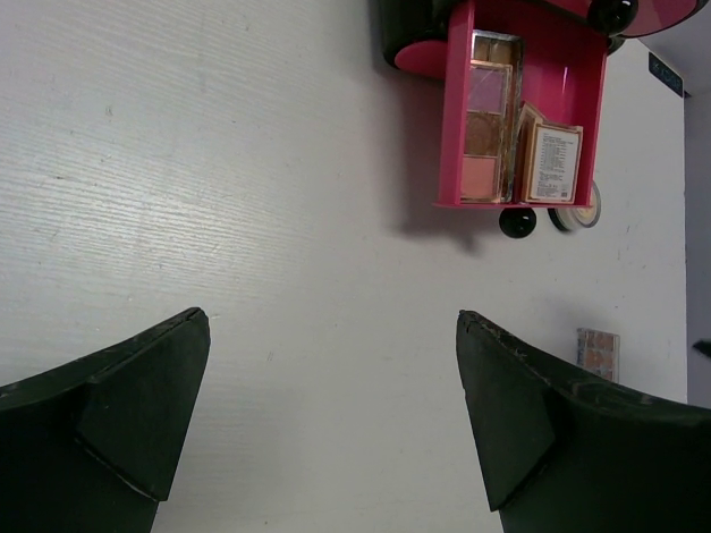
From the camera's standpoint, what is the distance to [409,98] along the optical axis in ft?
1.332

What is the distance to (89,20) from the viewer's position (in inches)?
10.65

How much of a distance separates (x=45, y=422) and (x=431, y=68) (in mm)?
397

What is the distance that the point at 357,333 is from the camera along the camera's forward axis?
14.05 inches

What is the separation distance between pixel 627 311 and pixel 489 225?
0.890 feet

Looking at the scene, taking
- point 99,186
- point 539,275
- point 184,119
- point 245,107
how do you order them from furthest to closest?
point 539,275 → point 245,107 → point 184,119 → point 99,186

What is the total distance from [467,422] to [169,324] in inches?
13.91

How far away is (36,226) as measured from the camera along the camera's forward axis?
0.814ft

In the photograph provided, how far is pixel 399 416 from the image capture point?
14.64 inches

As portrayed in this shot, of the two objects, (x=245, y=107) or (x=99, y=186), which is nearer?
(x=99, y=186)

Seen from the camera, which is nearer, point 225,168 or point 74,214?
point 74,214

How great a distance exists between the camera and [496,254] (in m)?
0.451

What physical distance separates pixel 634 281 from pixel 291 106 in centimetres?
51.0

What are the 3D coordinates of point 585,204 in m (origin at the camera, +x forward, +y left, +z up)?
(0.418, -0.215, 0.058)

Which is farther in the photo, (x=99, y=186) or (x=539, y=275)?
(x=539, y=275)

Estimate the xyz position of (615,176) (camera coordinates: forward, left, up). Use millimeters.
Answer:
(587, -341, 118)

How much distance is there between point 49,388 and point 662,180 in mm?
785

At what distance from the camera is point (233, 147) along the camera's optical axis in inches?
12.36

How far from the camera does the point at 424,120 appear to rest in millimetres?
413

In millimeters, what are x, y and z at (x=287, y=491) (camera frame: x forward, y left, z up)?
(315, 49, -161)

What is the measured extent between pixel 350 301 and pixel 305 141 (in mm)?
130

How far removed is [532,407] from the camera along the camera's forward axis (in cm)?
8.7

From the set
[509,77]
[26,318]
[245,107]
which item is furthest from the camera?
[509,77]
